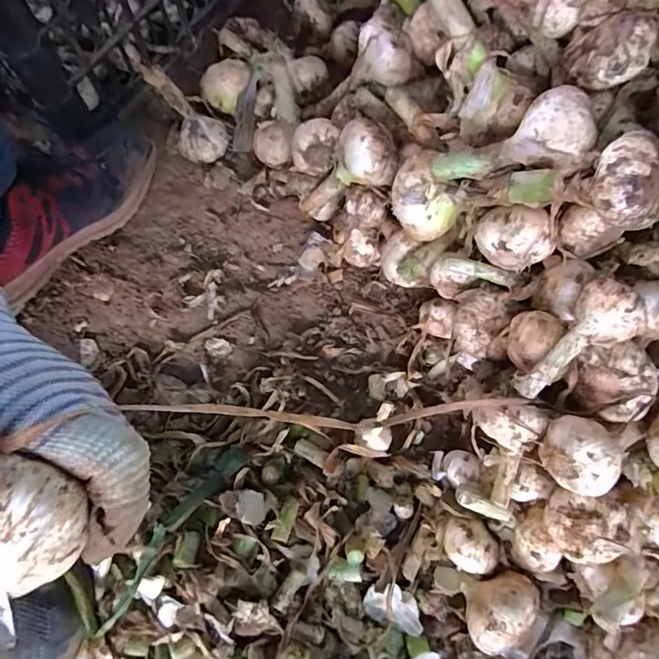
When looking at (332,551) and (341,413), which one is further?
(341,413)

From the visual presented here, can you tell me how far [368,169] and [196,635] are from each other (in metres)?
0.401

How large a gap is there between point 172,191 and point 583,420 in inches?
19.15

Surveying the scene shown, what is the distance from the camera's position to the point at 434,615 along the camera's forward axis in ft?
1.199

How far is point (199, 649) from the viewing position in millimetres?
334

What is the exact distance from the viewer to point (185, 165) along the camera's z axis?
0.556m

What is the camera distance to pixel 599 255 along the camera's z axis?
346 millimetres

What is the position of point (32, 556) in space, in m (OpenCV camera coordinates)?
(-0.099, 0.076, 0.154)

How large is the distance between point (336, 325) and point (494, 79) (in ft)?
0.845

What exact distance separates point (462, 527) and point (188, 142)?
487mm

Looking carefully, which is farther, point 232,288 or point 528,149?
point 232,288

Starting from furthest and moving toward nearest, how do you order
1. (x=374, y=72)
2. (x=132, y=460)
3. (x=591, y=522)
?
(x=374, y=72) > (x=591, y=522) > (x=132, y=460)

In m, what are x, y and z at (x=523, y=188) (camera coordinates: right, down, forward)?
(0.136, -0.099, 0.320)

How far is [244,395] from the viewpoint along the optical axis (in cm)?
44.9

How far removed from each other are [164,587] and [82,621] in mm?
57

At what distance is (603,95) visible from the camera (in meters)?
0.346

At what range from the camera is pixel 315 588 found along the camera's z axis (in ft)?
1.176

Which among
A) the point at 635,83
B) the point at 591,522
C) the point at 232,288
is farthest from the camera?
the point at 232,288

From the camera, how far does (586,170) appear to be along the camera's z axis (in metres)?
0.322

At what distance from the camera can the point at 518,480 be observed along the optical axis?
0.355 meters

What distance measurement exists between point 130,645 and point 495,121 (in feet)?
1.602

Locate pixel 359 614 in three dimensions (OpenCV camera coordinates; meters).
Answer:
(0.025, 0.231, 0.367)

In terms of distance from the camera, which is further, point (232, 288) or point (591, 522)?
point (232, 288)
